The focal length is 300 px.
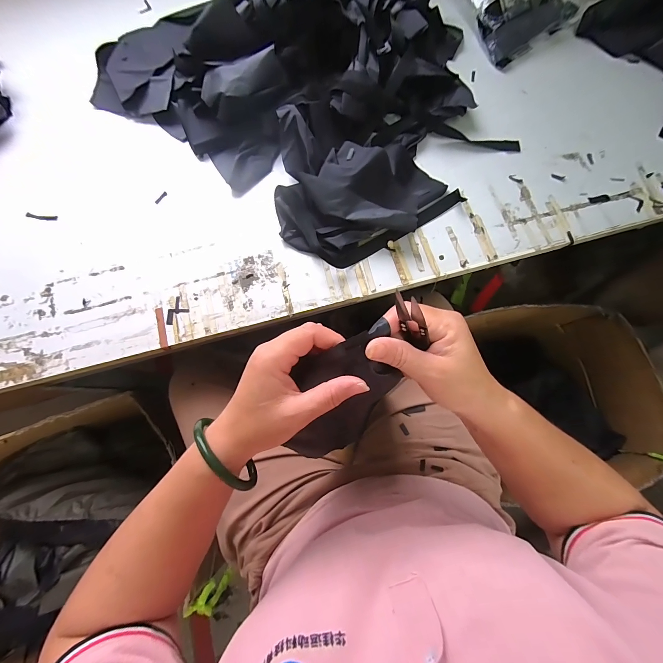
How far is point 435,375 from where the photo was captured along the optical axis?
0.743 ft

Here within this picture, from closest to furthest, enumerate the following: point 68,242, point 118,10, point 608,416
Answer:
1. point 68,242
2. point 118,10
3. point 608,416

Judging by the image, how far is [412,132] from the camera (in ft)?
1.608

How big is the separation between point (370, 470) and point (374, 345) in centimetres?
30.3

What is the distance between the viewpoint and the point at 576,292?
0.922 metres

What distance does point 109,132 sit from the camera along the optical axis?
0.512m

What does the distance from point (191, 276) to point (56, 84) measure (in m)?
0.451

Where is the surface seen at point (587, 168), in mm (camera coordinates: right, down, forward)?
(425, -270, 492)

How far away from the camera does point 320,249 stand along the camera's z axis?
1.418 feet

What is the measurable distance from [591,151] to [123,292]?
78.7 centimetres

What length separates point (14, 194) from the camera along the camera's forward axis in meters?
0.483

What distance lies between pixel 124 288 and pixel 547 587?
0.571 metres

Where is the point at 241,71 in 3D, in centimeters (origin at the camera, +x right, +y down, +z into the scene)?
(-12.9, -37.2, 42.6)

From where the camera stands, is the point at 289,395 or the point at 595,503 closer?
the point at 289,395

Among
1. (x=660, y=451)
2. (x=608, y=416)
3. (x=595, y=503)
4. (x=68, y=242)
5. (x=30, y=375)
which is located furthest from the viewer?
(x=608, y=416)

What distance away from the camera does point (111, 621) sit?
0.224m

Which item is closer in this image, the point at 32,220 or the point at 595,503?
the point at 595,503

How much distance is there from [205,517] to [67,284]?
0.425 metres

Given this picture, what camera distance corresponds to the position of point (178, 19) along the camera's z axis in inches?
21.95

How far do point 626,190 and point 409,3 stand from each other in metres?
0.479

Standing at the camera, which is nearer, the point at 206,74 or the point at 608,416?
the point at 206,74

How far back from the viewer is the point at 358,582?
0.244 m

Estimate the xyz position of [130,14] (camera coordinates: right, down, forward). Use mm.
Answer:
(-382, -602, 565)
